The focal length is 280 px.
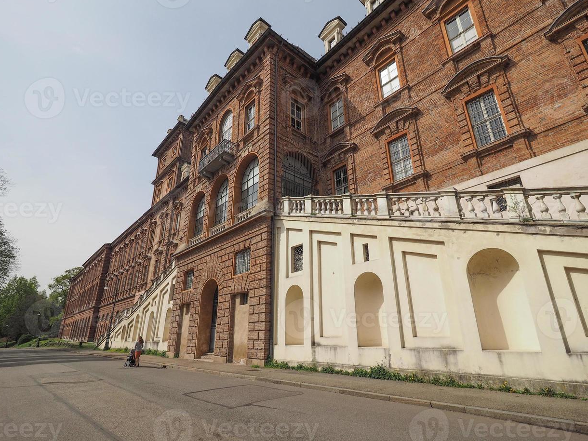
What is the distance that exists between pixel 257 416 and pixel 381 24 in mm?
19876

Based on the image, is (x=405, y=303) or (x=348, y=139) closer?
(x=405, y=303)

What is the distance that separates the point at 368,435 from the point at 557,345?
5356 millimetres

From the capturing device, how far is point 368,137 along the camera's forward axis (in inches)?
624

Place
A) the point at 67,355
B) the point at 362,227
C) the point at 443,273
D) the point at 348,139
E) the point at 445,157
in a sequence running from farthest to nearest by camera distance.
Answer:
the point at 67,355
the point at 348,139
the point at 445,157
the point at 362,227
the point at 443,273

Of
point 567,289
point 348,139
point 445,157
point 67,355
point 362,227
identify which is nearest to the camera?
point 567,289

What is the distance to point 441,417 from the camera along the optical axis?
4896mm

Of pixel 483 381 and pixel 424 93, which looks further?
pixel 424 93

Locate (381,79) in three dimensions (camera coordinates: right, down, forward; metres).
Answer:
(5.09, -8.13, 16.39)

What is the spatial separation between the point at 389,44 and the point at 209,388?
18.6 metres

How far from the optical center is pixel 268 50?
58.3 ft

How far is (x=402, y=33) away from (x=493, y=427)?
17.9 metres

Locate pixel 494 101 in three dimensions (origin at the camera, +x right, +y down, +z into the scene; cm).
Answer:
(824, -487, 1164)

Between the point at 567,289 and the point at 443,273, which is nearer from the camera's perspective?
the point at 567,289

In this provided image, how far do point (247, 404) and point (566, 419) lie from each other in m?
5.50

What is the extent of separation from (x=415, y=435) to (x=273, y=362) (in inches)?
335

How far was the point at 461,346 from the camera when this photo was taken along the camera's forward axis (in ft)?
25.0

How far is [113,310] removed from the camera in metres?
39.4

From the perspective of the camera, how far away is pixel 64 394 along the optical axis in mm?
7156

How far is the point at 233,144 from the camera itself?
61.4 feet

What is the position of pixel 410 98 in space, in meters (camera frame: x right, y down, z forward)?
(5.94, -6.24, 14.45)

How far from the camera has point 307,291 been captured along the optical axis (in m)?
11.6

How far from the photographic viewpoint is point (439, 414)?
5.08 meters
